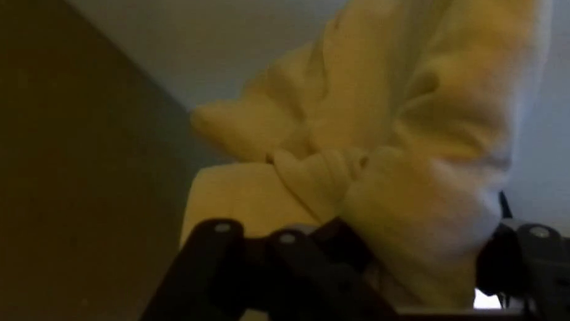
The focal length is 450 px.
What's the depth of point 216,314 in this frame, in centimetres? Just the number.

9.4

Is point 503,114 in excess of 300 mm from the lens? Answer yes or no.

No.

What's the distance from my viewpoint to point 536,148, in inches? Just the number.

17.0

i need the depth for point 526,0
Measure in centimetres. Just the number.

11.1

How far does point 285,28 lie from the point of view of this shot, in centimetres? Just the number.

32.3

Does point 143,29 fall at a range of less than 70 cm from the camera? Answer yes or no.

Yes.

